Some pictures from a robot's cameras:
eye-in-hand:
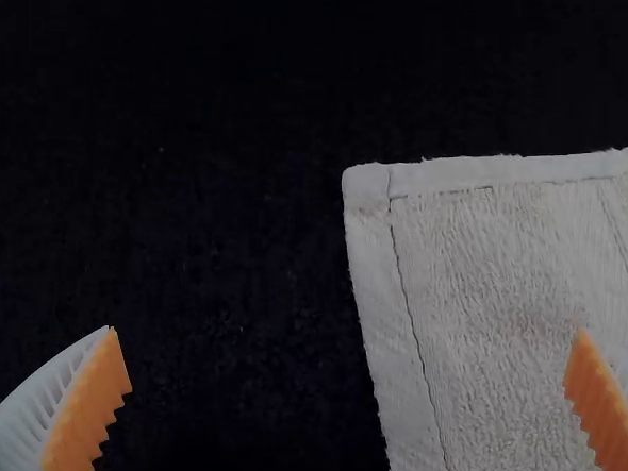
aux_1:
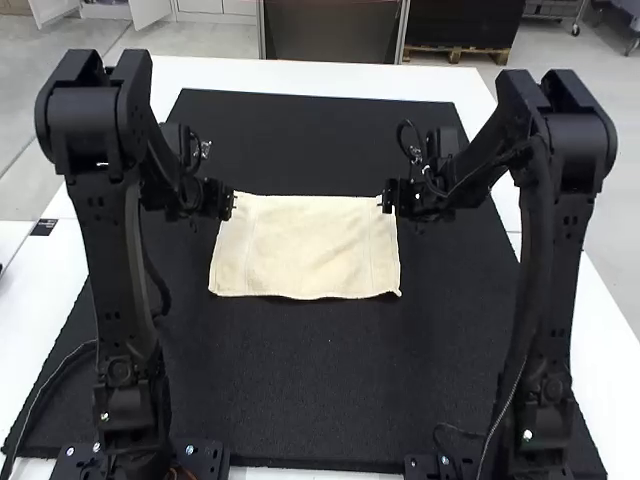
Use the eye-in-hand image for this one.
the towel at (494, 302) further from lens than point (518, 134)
no
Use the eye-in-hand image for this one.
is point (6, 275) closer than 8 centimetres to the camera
no
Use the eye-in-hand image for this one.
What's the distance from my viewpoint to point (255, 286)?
~15.6 centimetres
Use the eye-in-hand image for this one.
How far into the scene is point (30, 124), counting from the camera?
~18.5 centimetres
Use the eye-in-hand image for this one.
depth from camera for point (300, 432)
~13.8 centimetres
